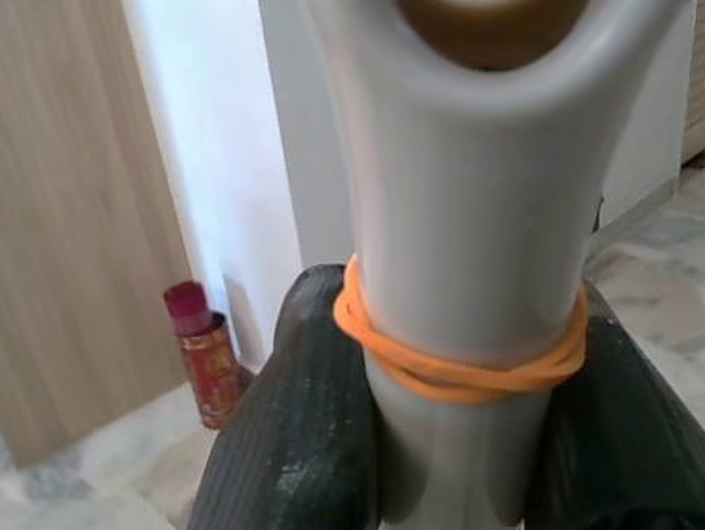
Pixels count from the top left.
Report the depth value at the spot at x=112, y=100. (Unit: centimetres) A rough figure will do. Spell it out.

One hundred twenty centimetres.

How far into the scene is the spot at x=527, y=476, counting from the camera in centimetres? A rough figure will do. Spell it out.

Seven centimetres.

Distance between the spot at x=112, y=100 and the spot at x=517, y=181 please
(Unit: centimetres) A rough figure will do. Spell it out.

One hundred twenty-six centimetres.

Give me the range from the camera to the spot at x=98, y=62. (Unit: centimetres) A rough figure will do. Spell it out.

One hundred sixteen centimetres.

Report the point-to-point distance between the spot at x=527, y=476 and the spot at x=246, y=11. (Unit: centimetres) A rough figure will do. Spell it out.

Ninety-three centimetres.

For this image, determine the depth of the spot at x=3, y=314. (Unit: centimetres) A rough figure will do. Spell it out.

One hundred eighteen centimetres.

